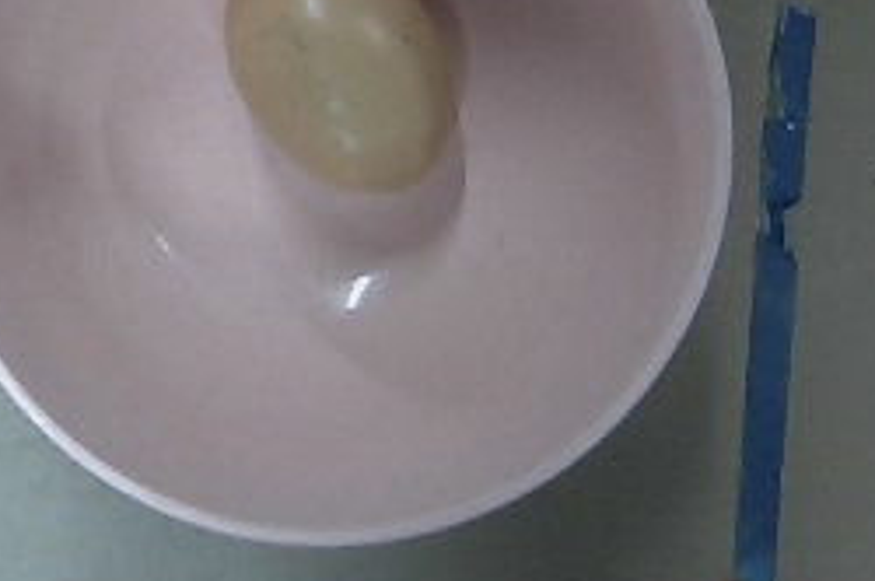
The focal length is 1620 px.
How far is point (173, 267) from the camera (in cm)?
35.9
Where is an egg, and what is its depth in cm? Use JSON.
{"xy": [341, 50], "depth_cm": 32.1}
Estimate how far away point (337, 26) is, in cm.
32.1
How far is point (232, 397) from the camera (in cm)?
34.2
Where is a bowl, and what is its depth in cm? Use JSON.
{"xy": [285, 355], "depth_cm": 35.5}
